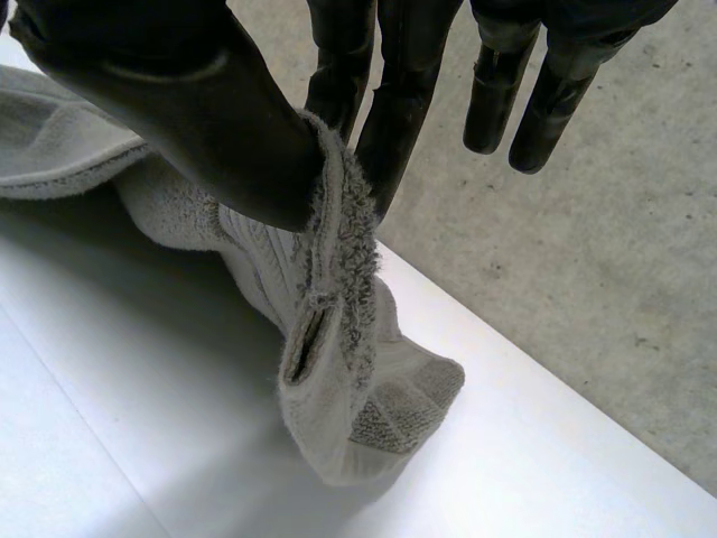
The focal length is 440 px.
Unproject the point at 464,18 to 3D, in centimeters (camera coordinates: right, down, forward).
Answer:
(15.9, -35.8, 63.5)

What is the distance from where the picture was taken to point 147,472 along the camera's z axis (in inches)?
8.09

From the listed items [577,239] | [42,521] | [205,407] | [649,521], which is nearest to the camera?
[42,521]

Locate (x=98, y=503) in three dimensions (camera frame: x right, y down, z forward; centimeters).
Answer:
(-10.9, 10.1, 18.5)

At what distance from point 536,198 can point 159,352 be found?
20.64 inches

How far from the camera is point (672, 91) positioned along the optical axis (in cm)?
52.4

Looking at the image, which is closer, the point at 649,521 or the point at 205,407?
the point at 205,407

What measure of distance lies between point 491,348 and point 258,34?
68.8 cm

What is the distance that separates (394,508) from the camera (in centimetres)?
27.1

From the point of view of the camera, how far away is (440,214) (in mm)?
678

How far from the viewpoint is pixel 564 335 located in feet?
1.995

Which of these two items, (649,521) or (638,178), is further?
(638,178)

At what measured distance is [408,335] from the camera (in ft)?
1.619

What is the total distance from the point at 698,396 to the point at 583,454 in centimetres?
20.2

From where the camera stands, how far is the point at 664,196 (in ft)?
1.764

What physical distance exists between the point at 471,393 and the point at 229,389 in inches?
10.85

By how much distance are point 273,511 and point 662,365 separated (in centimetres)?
54.5

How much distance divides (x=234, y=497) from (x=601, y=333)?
0.536m

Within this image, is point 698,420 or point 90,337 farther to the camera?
point 698,420

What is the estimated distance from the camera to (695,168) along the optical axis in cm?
52.1

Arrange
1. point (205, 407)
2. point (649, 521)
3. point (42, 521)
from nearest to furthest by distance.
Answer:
point (42, 521), point (205, 407), point (649, 521)

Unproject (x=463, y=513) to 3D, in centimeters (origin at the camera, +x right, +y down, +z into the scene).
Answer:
(7.5, 17.2, 30.3)

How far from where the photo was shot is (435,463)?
0.331 metres
